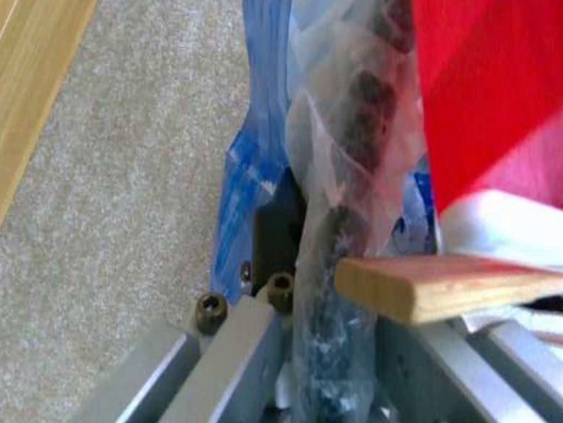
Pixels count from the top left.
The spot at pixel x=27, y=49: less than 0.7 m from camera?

Yes

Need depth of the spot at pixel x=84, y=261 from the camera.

Approx. 0.379 m

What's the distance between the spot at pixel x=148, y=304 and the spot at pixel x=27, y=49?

Approx. 0.229 m

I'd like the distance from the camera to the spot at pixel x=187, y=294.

Approx. 0.379 m

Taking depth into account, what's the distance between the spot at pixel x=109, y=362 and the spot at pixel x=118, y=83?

Approx. 0.234 m

